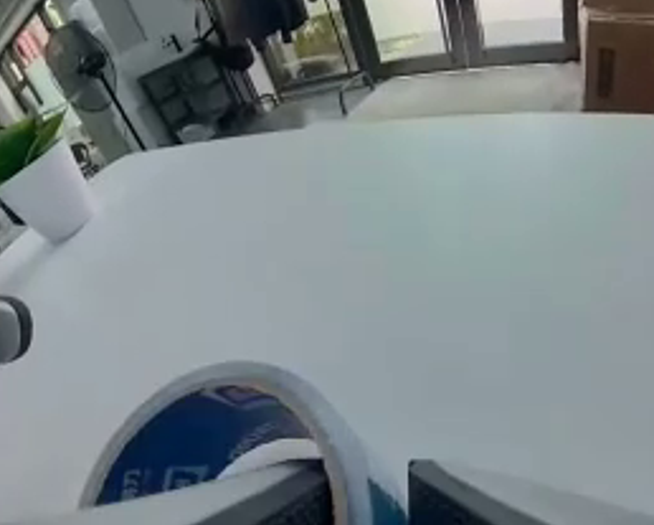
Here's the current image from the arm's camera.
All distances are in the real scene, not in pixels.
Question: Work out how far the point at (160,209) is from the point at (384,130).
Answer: 241 mm

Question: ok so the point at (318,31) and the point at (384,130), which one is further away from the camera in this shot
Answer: the point at (318,31)

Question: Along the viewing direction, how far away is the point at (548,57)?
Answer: 2109 mm

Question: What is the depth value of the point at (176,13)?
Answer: 2902 mm

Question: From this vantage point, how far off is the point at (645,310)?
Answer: 127 mm

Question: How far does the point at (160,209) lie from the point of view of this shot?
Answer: 393 mm

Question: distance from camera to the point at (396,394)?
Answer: 151 mm

